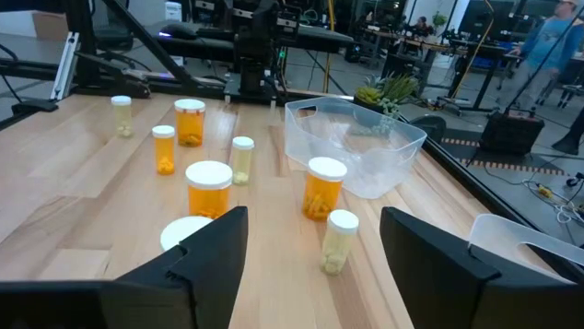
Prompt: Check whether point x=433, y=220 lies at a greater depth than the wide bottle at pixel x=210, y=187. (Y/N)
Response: Y

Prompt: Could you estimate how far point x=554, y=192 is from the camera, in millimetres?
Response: 2111 mm

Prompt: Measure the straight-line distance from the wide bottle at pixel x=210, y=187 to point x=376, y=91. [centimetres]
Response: 49.9 cm

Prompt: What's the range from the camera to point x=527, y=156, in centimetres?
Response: 264.5 cm

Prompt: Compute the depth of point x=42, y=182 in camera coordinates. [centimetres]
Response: 35.6 cm

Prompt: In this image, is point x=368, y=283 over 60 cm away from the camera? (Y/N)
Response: N

